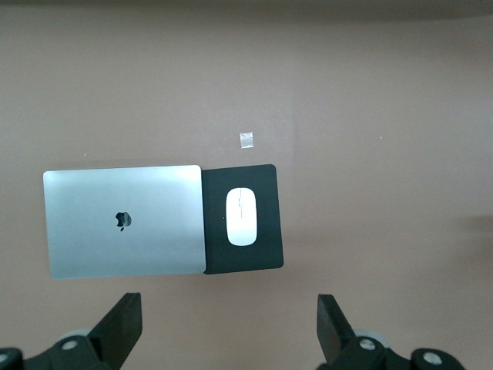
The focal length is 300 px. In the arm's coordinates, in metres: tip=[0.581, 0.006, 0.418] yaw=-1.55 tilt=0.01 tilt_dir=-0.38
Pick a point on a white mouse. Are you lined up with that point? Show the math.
White mouse: at (240, 200)
Where the gripper would land: (242, 204)
Gap right in the image ~ -0.004 m
Gap up in the image ~ 0.008 m
Image right, in the arm's axes = (cos(yaw), sin(yaw)) = (cos(-1.55), sin(-1.55)) = (0.021, -1.000)
Image up, in the arm's axes = (-sin(yaw), cos(yaw)) = (1.000, 0.021)
Move = gap right * image right + gap up * image up = -0.004 * (0.021, -1.000) + 0.008 * (1.000, 0.021) = (0.008, 0.004) m
Target = tip + move = (0.581, 0.006) + (0.008, 0.004) = (0.589, 0.010) m
Distance to move = sqrt(0.008**2 + 0.004**2) = 0.009 m
Lined up (within 0.02 m)? 0.009 < 0.02, so yes
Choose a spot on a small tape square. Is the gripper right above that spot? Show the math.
Small tape square: at (245, 136)
Where the gripper would land: (242, 204)
Gap right in the image ~ 0.008 m
Gap up in the image ~ 0.131 m
Image right, in the arm's axes = (cos(yaw), sin(yaw)) = (cos(-1.55), sin(-1.55)) = (0.021, -1.000)
Image up, in the arm's axes = (-sin(yaw), cos(yaw)) = (1.000, 0.021)
Move = gap right * image right + gap up * image up = 0.008 * (0.021, -1.000) + 0.131 * (1.000, 0.021) = (0.131, -0.005) m
Target = tip + move = (0.581, 0.006) + (0.131, -0.005) = (0.712, 0.001) m
Distance to move = sqrt(0.131**2 + (-0.005)**2) = 0.131 m
Lined up (within 0.02 m)? 0.131 >= 0.02, so no
